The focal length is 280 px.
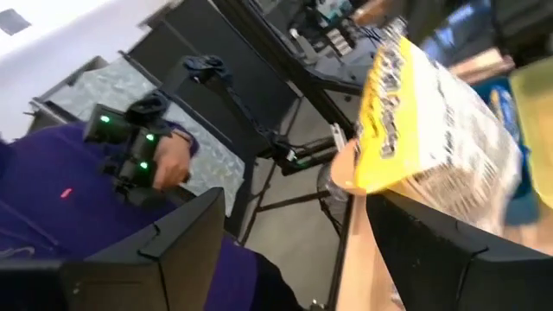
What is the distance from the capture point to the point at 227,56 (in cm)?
312.2

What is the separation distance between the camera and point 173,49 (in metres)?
2.854

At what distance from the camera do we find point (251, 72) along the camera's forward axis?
324.8 centimetres

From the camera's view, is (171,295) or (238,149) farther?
(238,149)

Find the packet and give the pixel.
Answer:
(432, 130)

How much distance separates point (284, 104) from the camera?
3.447 meters

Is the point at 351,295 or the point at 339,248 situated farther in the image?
the point at 339,248

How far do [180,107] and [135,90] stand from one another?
0.455 metres

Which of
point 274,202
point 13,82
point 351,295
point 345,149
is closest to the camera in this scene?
point 351,295

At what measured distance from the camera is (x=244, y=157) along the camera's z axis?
124.04 inches

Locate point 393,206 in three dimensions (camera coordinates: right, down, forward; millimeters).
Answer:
(39, 17, 92)

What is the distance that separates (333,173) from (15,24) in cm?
414.1

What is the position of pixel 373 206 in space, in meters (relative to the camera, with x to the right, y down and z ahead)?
(0.039, 0.021, 0.111)

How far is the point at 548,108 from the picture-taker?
44.9 centimetres

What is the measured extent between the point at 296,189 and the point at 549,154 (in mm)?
2034

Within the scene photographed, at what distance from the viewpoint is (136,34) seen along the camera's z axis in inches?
145.16

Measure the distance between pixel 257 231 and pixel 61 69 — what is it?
2.941 m

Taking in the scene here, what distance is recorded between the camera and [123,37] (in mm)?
3604
